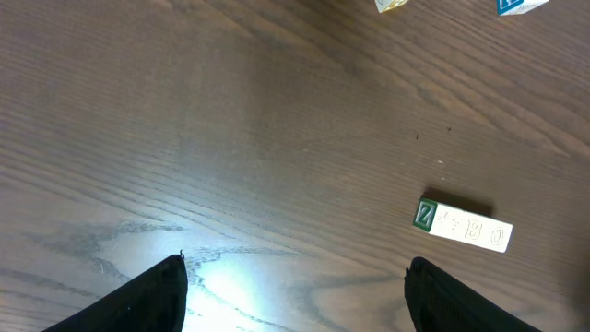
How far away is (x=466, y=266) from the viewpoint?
0.33 metres

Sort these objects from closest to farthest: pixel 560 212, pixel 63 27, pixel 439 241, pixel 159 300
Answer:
pixel 159 300 < pixel 63 27 < pixel 439 241 < pixel 560 212

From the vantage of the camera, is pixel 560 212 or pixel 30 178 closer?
pixel 30 178

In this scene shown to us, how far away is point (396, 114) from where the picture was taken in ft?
0.98

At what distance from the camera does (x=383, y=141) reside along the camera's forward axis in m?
0.30

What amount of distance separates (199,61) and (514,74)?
0.33 meters

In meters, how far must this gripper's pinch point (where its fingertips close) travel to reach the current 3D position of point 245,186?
0.19

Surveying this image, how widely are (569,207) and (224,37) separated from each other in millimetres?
423

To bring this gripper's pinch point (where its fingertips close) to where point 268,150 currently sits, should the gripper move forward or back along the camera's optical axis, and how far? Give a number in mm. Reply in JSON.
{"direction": "forward", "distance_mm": 182}

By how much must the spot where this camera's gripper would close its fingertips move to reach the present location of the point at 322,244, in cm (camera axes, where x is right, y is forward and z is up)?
(2.5, 19.8, -4.3)

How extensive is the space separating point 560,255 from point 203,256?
0.40 meters

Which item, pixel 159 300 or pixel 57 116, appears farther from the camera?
pixel 57 116

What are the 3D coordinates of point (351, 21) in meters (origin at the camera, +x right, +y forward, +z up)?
(0.052, 0.283, 0.138)

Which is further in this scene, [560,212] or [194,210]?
[560,212]

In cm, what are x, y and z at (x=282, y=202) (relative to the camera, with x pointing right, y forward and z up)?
(-1.4, 28.3, -3.4)

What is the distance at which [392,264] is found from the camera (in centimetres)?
30.9

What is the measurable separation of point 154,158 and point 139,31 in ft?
0.35

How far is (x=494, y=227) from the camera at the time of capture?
0.29 m

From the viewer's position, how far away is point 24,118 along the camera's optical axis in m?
0.24

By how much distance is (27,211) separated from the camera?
0.24 m

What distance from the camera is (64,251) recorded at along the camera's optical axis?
0.827ft

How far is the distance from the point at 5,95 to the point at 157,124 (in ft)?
0.38

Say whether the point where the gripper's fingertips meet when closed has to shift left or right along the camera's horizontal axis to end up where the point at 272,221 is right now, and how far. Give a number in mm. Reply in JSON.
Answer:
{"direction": "left", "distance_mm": 23}

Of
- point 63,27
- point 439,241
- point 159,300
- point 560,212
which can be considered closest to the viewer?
point 159,300

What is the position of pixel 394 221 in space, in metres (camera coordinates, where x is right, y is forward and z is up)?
(0.099, 0.306, -0.056)

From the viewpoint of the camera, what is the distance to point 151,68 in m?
0.25

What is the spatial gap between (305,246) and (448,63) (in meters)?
0.23
